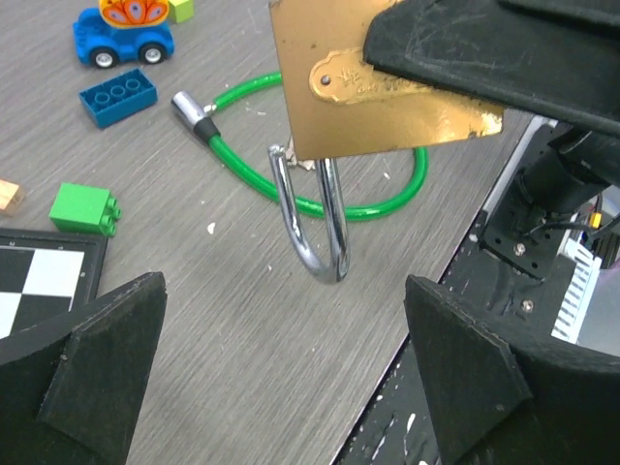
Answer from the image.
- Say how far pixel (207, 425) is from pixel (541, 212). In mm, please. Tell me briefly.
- Straight line: 369 millimetres.
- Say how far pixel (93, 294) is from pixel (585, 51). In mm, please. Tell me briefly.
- Straight line: 313 millimetres.
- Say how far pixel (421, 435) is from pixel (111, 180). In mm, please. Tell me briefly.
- Straight line: 336 millimetres.
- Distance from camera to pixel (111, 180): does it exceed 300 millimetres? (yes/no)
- yes
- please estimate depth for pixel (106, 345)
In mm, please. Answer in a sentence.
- The camera is 99 millimetres from pixel (106, 345).
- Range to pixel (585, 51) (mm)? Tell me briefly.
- 106 millimetres or so.
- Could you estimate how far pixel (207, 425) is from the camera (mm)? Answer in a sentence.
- The camera is 297 millimetres from pixel (207, 425).
